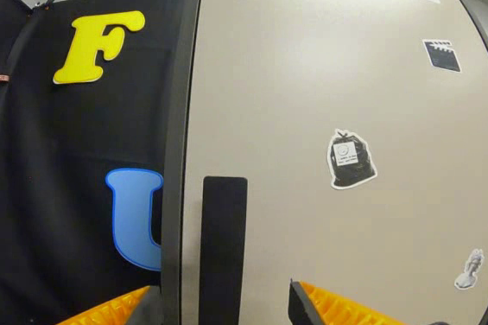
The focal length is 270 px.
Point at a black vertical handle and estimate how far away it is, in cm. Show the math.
Position in the image: (222, 259)
Endpoints: (199, 258), (244, 259)
Span in the image = √((244 - 199)² + (259 - 258)²) = 45 px
Real span ≈ 3.5 cm
Distance from the camera = focal length × real span / span in the image = 270 × 3.5 / 45 = 21.0 cm
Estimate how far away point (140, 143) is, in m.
0.756
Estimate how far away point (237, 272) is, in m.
0.197
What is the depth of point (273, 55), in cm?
22.4
